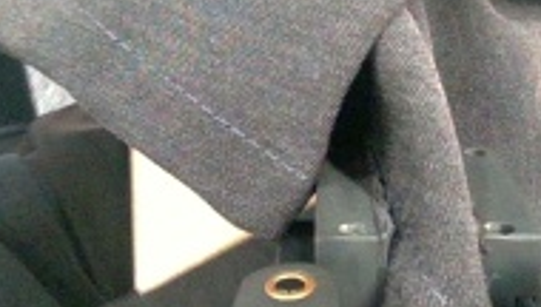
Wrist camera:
Question: What distance separates pixel (371, 46) from the camera (mm)?
Answer: 94

Question: I'd like to know the distance between pixel (419, 245) and pixel (29, 279). Give it in mm.
Answer: 204

Question: In terms of distance from the camera, does pixel (419, 245) exceed pixel (209, 35)? Return a boolean.
Answer: False

Question: From where this photo was taken, how far away is pixel (212, 112) (mm)?
Answer: 102

Question: Looking at this photo, what's the depth of pixel (246, 4) (mm)?
Answer: 105

Question: What's the distance to pixel (29, 279) from the camera position (mm)?
Answer: 251

Question: I want to know how far pixel (209, 35) is from pixel (212, 112). Give it in mm.
Answer: 14

Question: Where along the depth axis is pixel (274, 27), counting from the camera (mm)?
Answer: 101

